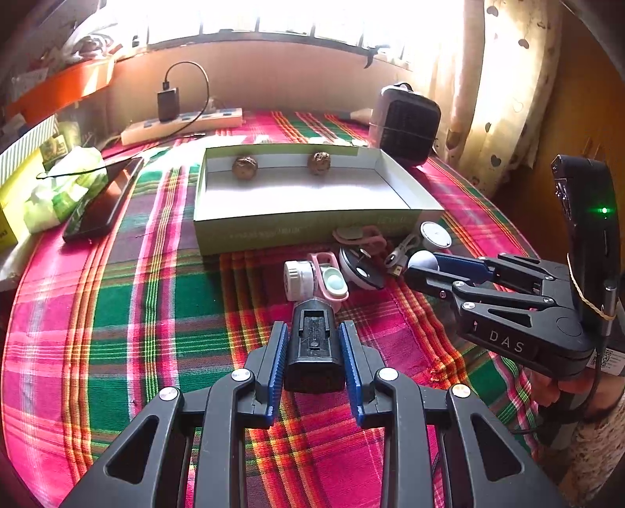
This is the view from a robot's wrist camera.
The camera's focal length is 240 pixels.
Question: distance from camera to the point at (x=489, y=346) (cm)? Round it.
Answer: Depth: 9 cm.

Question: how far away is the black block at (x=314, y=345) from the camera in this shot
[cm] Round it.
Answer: Depth: 10 cm.

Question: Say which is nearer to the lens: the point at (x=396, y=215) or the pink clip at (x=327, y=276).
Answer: Pretty sure it's the pink clip at (x=327, y=276).

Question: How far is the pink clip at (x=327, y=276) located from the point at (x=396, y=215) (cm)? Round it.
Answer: Just about 10 cm.

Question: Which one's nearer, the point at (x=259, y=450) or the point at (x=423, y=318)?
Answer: I'd say the point at (x=259, y=450).

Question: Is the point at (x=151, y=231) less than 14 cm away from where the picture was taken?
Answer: No.

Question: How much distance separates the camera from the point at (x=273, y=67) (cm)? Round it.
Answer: Estimated at 47 cm.

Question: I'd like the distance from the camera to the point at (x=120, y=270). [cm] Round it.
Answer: Close to 16 cm.

